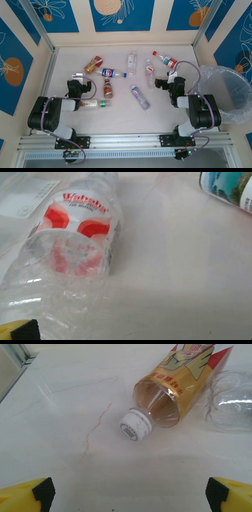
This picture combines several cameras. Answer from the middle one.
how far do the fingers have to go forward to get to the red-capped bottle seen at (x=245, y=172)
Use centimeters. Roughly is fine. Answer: Approx. 13 cm.
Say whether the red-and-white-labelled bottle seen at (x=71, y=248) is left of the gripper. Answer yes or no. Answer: Yes
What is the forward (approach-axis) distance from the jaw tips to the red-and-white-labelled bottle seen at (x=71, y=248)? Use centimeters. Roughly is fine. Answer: 7 cm more.
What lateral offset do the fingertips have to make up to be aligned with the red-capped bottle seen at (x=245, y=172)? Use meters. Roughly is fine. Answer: Roughly 0.08 m right.
